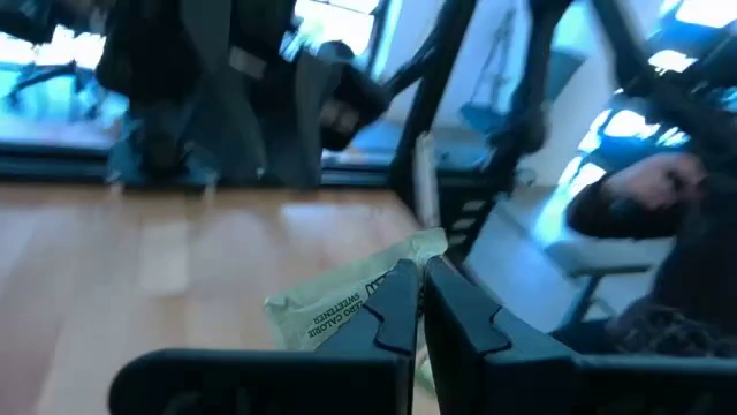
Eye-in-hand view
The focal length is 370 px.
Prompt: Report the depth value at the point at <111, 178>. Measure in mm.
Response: around 442 mm

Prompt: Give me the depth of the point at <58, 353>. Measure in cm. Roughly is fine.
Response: around 28 cm

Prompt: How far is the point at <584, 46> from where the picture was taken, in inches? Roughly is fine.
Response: around 110 in

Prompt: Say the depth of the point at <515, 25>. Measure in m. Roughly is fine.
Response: around 3.19 m

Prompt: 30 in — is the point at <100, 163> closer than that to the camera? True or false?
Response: true

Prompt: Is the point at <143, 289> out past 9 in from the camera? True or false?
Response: true

